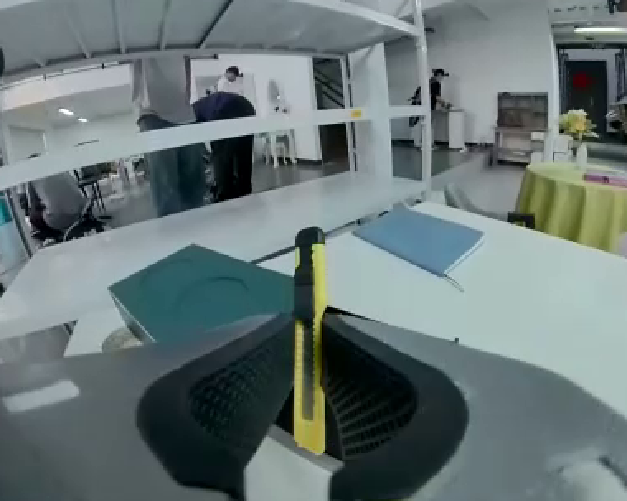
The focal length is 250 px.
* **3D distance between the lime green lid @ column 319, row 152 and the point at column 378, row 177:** lime green lid not found
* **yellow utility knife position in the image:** column 309, row 333
